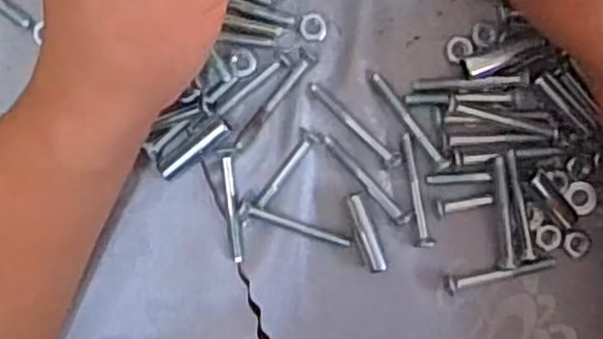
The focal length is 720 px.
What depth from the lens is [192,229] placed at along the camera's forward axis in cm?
35.0

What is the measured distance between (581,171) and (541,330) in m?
0.083

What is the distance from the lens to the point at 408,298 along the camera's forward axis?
357 millimetres

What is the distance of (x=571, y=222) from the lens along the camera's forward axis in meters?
0.349

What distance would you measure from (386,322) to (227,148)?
4.62 inches

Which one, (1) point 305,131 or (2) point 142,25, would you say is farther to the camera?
(1) point 305,131

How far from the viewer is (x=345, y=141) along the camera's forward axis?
0.350m

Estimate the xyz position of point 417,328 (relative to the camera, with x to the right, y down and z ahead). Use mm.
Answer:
(58, 80, 357)

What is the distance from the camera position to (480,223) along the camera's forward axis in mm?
351

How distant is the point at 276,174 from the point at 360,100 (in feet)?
0.177

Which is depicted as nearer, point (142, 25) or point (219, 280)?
point (142, 25)

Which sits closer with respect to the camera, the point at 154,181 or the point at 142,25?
the point at 142,25

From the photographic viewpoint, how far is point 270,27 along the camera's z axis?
34.2cm

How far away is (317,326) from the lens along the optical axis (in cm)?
35.5

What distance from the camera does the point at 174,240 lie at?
1.149 ft

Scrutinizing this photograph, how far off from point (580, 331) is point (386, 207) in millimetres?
119

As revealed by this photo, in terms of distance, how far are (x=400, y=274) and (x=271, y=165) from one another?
0.084 meters

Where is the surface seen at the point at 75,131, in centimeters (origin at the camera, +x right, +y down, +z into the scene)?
(-8.0, -1.4, 26.2)

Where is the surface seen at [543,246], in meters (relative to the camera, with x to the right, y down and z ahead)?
(0.121, 0.038, 0.353)

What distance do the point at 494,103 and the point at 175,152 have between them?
6.14 inches

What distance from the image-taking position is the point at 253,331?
348 millimetres
